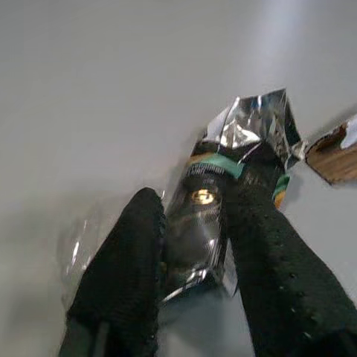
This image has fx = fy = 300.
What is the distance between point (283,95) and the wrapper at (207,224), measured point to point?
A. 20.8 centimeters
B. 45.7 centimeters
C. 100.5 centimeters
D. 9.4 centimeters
D. 9.4 centimeters
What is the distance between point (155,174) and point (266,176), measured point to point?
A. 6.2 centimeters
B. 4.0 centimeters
A. 6.2 centimeters
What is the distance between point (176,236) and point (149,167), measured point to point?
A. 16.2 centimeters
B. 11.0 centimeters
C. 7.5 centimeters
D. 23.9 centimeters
C. 7.5 centimeters
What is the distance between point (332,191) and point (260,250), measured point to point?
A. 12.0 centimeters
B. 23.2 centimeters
A. 12.0 centimeters
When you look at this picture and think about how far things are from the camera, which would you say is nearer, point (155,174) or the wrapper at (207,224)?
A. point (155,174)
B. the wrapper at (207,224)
B. the wrapper at (207,224)
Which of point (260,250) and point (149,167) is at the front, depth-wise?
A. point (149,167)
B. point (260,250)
B. point (260,250)
